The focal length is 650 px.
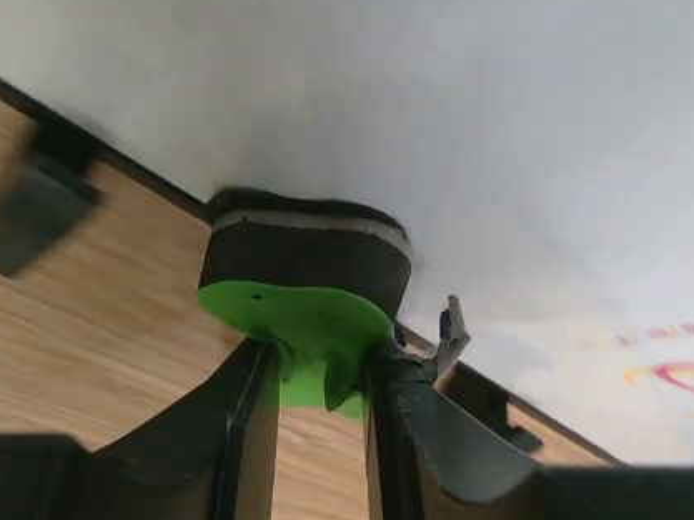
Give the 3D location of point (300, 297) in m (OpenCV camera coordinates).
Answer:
(-0.008, 0.007, 0.113)

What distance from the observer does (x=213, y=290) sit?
0.115 meters

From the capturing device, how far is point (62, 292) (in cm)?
14.2

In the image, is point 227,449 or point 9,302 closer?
point 227,449

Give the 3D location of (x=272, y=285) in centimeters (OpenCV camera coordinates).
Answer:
(-1.3, 0.4, 11.1)

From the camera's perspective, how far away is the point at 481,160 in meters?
0.112

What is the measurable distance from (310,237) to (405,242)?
0.063ft

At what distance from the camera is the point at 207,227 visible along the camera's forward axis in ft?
0.506

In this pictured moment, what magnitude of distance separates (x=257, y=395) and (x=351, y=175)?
0.042 m

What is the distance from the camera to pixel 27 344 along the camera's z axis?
0.465ft

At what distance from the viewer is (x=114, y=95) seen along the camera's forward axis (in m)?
0.119

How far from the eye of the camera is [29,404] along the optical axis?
147mm

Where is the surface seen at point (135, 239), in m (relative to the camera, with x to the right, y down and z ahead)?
(-0.048, -0.005, 0.146)

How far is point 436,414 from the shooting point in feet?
0.312

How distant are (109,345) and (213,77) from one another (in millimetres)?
75

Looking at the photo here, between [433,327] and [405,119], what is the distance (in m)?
0.063

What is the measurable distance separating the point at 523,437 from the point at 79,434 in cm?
12.1

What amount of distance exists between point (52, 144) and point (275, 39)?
0.051 m

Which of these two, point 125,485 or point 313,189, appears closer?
point 125,485

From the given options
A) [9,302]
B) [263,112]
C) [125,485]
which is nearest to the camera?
[125,485]

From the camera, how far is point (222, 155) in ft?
0.394

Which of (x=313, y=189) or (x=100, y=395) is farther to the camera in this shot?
(x=100, y=395)

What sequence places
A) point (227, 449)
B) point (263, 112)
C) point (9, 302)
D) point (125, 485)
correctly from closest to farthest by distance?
point (125, 485), point (227, 449), point (263, 112), point (9, 302)
